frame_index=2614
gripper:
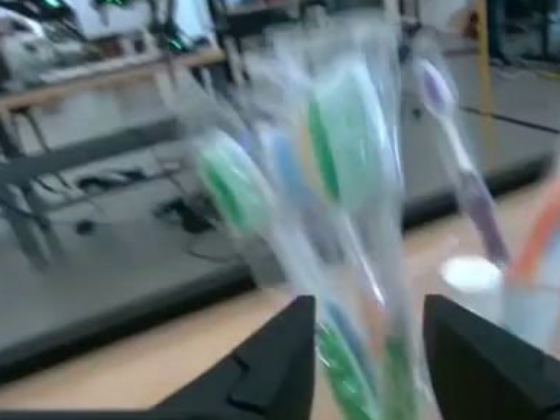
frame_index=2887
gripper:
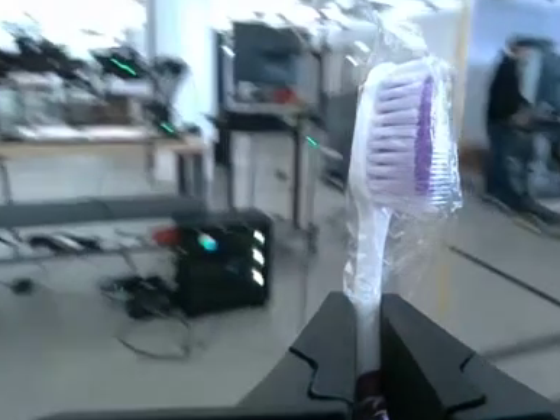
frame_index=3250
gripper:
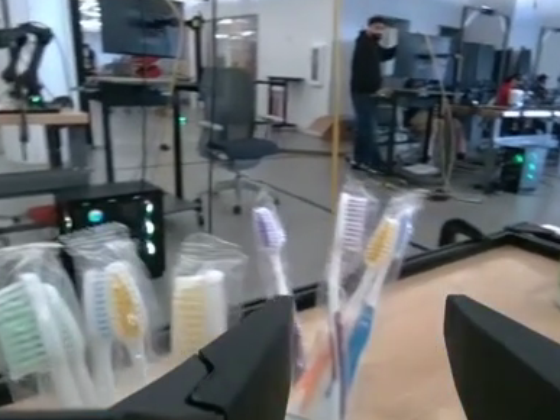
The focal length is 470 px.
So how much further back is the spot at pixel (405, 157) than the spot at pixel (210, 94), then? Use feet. ~5.6 feet
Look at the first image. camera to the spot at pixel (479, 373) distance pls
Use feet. ~0.2 feet
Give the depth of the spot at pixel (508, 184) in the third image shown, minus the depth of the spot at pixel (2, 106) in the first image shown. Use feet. 7.6 feet
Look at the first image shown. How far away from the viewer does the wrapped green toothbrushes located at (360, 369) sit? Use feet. ~0.4 feet
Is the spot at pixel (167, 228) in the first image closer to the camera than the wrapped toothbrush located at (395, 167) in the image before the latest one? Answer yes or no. no
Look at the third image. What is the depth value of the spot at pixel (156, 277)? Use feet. ~8.4 feet
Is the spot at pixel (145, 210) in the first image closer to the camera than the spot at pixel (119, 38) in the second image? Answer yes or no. yes
